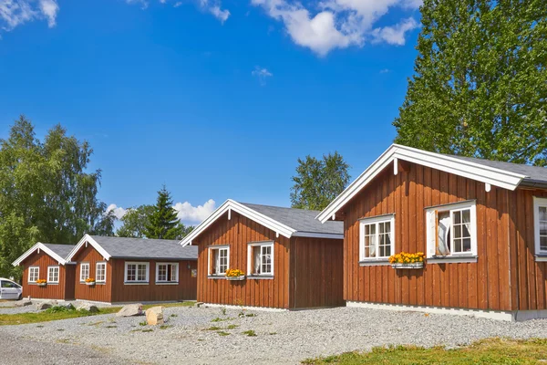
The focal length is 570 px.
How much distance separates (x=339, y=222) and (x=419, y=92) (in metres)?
13.3

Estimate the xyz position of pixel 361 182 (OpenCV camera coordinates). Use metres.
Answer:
(2.74, 0.01, 17.72)

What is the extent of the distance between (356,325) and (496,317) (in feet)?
10.8

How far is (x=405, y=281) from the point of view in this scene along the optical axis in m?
16.1

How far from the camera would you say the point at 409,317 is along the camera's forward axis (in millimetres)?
14625

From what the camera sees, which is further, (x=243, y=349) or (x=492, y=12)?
(x=492, y=12)

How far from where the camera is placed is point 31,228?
45.9 meters

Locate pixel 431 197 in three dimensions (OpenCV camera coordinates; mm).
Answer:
(4288, 408, 15422)

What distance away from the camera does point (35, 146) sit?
176 feet

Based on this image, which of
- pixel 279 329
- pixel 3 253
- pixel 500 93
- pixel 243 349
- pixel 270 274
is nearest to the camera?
pixel 243 349

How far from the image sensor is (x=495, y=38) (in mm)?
30078

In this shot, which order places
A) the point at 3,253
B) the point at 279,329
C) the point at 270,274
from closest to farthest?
the point at 279,329, the point at 270,274, the point at 3,253

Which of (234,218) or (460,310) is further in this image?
(234,218)

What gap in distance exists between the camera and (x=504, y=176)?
12992 millimetres

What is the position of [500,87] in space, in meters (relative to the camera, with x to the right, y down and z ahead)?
(11.58, -4.87, 29.08)

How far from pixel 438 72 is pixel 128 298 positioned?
21401 millimetres

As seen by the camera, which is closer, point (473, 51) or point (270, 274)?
point (270, 274)

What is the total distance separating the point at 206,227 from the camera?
24.7 metres

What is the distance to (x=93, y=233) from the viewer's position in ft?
175

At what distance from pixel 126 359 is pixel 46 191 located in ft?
134

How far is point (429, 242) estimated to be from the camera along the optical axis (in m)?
15.3

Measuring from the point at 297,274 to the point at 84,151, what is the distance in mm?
39256

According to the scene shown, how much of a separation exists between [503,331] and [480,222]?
306cm
